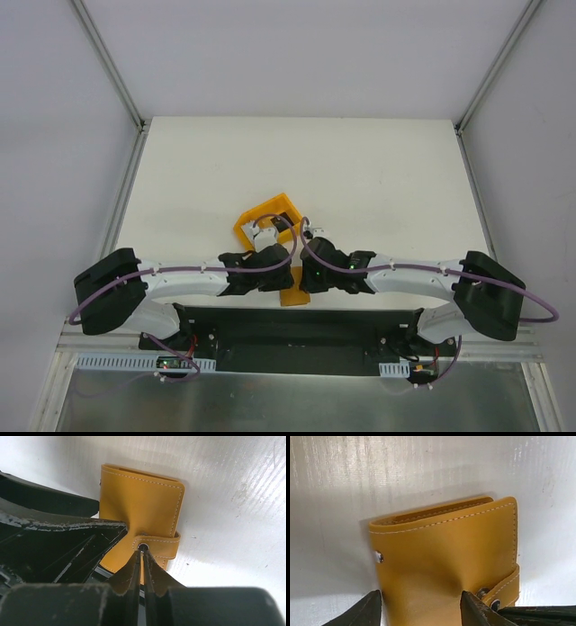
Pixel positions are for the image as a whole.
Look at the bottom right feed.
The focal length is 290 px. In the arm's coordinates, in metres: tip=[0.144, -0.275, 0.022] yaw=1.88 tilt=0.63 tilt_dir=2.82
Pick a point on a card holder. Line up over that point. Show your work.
Card holder: at (440, 568)
Where the gripper would land: (420, 597)
Offset right in the picture ≈ 0.010 m
Offset up in the picture ≈ 0.017 m
Picture right, in the arm's axes = (cos(yaw), sin(yaw)) = (cos(1.88), sin(1.88)) = (-0.304, 0.953)
Picture up, in the arm's axes = (-sin(yaw), cos(yaw)) = (-0.953, -0.304)
Move = offset right × picture right + offset up × picture up = 0.010 × (-0.304, 0.953) + 0.017 × (-0.953, -0.304) = (-0.019, 0.004) m
Goal = tip + move = (0.144, -0.275) + (-0.019, 0.004) = (0.125, -0.271) m
Length of the move = √((-0.019)² + 0.004²) = 0.019 m
Lined up to begin with (within 0.02 m)? 0.019 < 0.02, so yes
